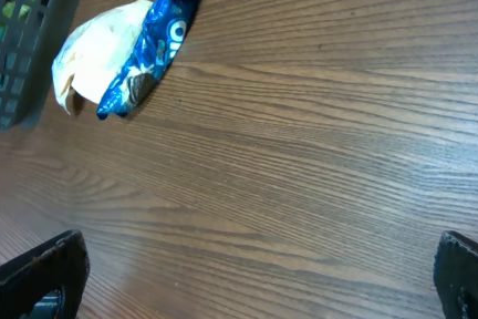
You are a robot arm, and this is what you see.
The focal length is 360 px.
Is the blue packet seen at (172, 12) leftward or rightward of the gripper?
left
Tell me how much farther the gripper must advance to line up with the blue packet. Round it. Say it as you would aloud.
thirty-six centimetres
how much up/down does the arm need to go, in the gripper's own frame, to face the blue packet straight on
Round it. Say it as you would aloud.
one centimetre up
